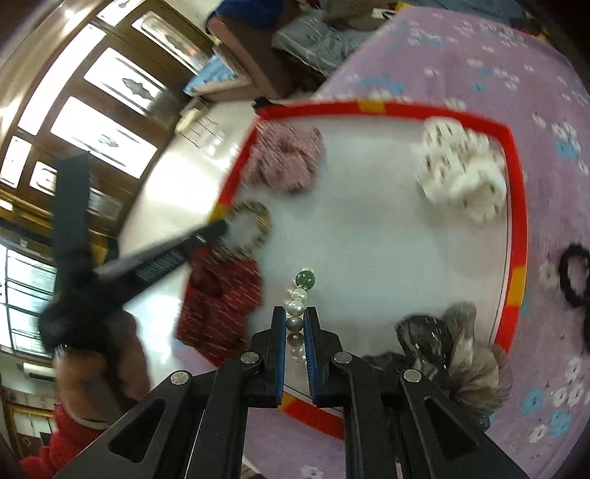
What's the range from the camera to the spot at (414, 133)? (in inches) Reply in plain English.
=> The spot at (414, 133) appears at a camera distance of 6.4 inches.
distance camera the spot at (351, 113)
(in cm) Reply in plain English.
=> Seen from the camera, the spot at (351, 113) lies at a depth of 18.8 centimetres.
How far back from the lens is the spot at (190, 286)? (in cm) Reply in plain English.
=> The spot at (190, 286) sits 20.0 centimetres from the camera.
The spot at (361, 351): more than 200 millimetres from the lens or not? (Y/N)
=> N
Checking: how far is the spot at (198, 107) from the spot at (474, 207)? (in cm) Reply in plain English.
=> The distance of the spot at (198, 107) from the spot at (474, 207) is about 311.4 centimetres.
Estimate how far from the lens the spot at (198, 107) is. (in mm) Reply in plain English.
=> From the viewpoint of this photo, the spot at (198, 107) is 2262 millimetres away.
